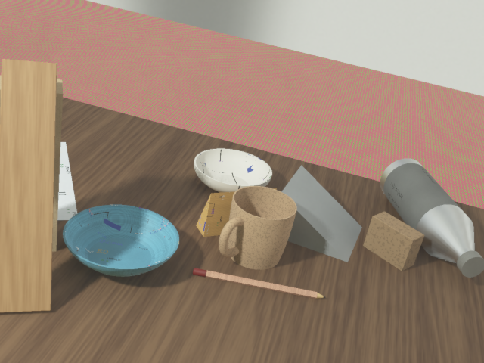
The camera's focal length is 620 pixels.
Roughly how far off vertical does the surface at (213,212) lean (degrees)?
approx. 0°
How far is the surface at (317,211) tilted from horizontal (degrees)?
approx. 31°
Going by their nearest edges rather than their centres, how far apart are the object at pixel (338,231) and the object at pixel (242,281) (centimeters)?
approx. 9 centimetres
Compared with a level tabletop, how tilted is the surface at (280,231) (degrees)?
approx. 88°
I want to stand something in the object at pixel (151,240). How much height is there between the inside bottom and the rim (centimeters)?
approx. 3 centimetres
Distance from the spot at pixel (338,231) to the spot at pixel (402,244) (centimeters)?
approx. 8 centimetres
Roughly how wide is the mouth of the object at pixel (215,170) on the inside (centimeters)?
approx. 11 centimetres
